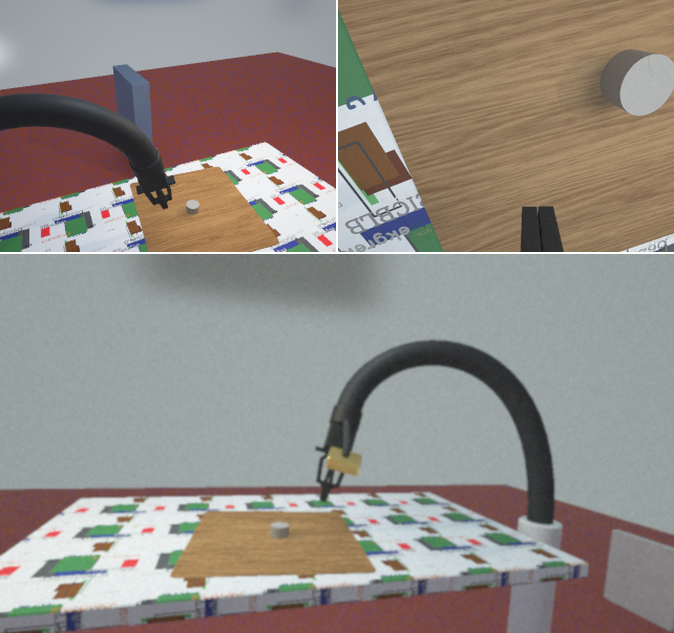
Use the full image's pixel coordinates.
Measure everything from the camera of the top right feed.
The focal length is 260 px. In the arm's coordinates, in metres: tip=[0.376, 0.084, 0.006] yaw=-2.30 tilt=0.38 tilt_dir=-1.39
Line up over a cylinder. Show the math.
Cylinder: pixel (638, 80)
Spot straight below the gripper: (506, 150)
Gap right in the picture ≈ 0.073 m
Gap up in the picture ≈ 0.045 m
Picture right, in the arm's axes = (cos(yaw), sin(yaw)) = (cos(-2.30), sin(-2.30)) = (-0.666, -0.746)
Picture up, in the arm's axes = (-sin(yaw), cos(yaw)) = (0.746, -0.666)
Move = gap right × picture right + gap up × picture up = 0.073 × (-0.666, -0.746) + 0.045 × (0.746, -0.666) = (-0.015, -0.084) m
New position = tip + move = (0.376, 0.084) + (-0.015, -0.084) = (0.361, 0.000) m
Distance to move = √((-0.015)² + (-0.084)²) = 0.085 m
Already lined up (within 0.02 m)? 0.085 ≥ 0.02, so no
